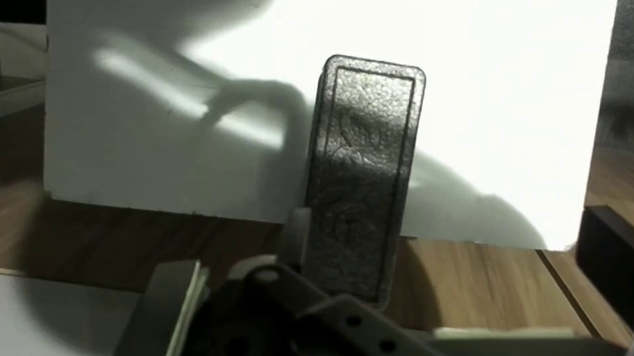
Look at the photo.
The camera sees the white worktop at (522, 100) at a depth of 24.7 cm.
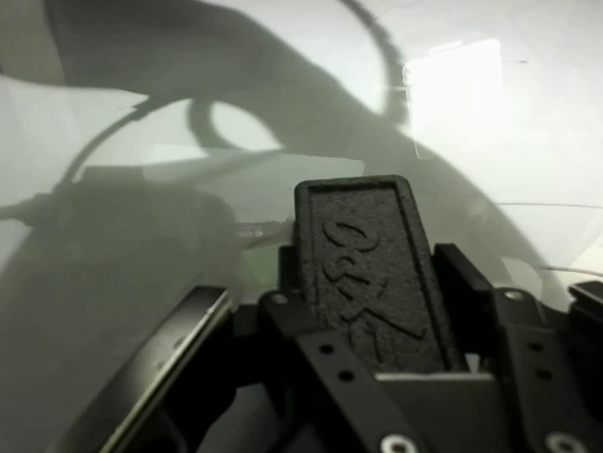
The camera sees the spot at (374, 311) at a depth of 14.3 cm.
